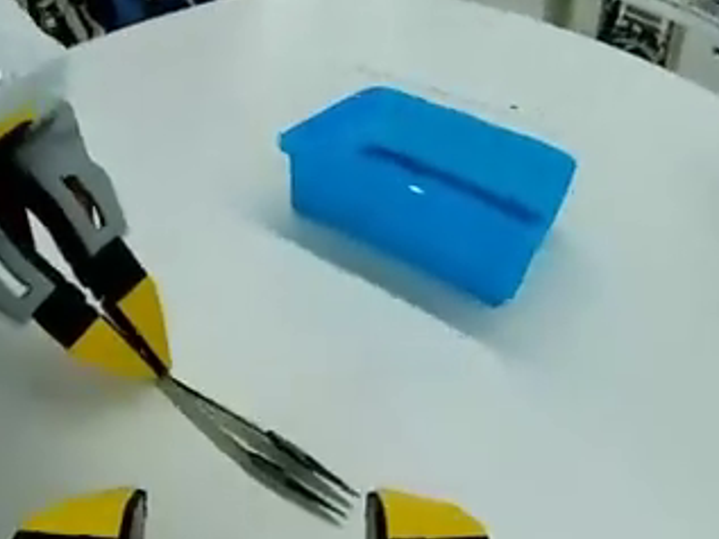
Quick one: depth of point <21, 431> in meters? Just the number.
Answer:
0.177
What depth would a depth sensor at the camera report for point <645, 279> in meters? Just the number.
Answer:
0.298
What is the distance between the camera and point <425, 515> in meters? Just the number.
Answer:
0.093
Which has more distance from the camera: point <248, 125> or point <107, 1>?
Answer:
point <107, 1>
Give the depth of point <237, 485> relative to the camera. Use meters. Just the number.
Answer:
0.181
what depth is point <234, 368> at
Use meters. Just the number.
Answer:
0.223
